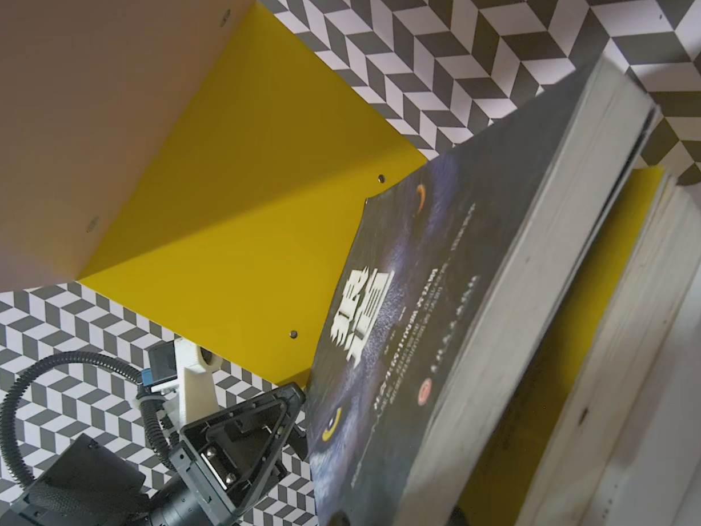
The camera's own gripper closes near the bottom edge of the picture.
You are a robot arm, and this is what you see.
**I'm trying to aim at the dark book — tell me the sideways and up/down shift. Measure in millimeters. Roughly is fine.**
About 21mm right and 53mm up.

